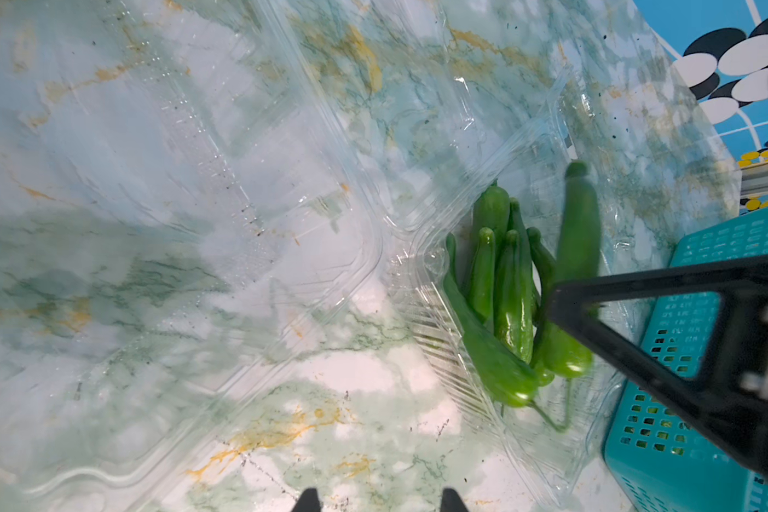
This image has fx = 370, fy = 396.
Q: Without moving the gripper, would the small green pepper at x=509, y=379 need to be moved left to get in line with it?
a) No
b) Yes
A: b
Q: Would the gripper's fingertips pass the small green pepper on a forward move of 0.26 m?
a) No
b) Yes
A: b
